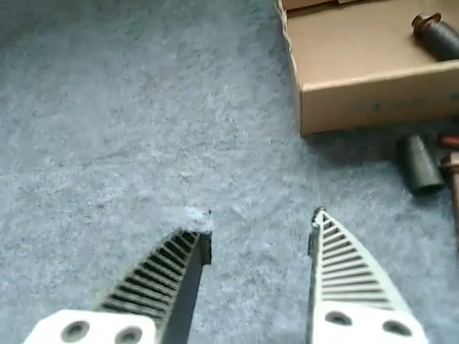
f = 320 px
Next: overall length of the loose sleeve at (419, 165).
The real-world length of the loose sleeve at (419, 165) comes to approximately 3.7cm.
